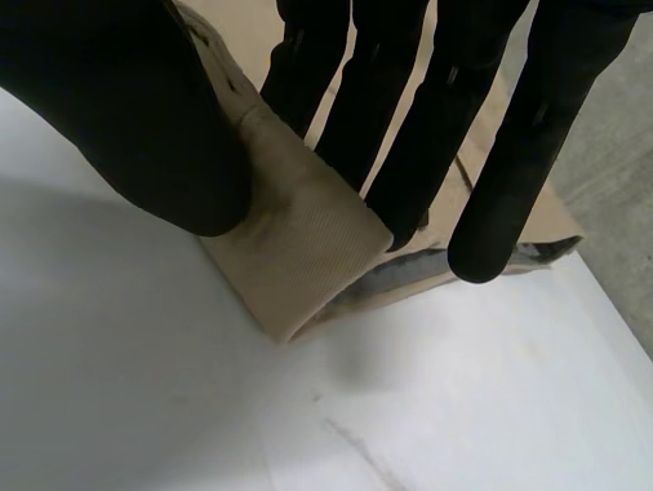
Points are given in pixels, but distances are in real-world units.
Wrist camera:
Distance from the spot at pixel <625, 229> to the spot at pixel <643, 84>? Answer: 0.163 m
Now determine: the spot at pixel <620, 349> or the spot at pixel <643, 122>, which is farther from the camera? Answer: the spot at pixel <643, 122>
How far off is the spot at pixel <638, 172> from whoever took this picture? Answer: 0.564 m
depth of the spot at pixel <595, 278> Answer: 0.577 m
How far back from the lens is the spot at pixel <625, 229>? Answer: 0.564 m
What depth would a depth sensor at the camera report for the spot at pixel <638, 137>? Answer: 0.569 m
